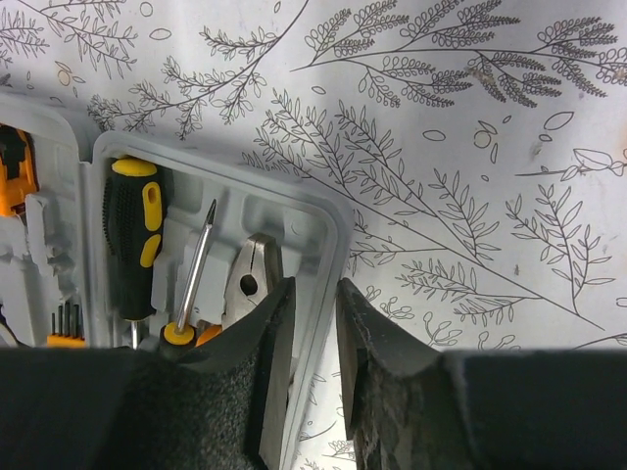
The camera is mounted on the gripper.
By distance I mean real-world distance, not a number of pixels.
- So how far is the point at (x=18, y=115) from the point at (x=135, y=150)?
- ~8.1 cm
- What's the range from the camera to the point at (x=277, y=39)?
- ~14.7 cm
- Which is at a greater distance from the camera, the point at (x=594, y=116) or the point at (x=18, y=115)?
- the point at (x=18, y=115)
